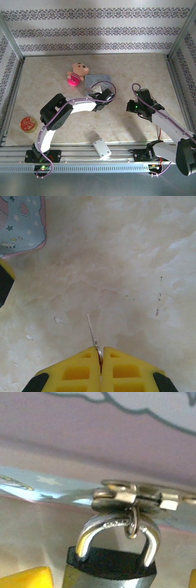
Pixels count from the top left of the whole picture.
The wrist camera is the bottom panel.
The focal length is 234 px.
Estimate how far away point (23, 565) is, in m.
0.099
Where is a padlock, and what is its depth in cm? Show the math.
Pixel: (108, 582)
Edges: (67, 556), (155, 572)
Apparent size = sqrt((155 - 67)^2 + (572 - 556)^2) = 89 px
Actual size: about 3.2 cm
Depth = focal length * actual size / apparent size = 234 * 3.2 / 89 = 8.4 cm
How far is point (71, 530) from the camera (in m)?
0.105
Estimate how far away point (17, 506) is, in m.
0.103
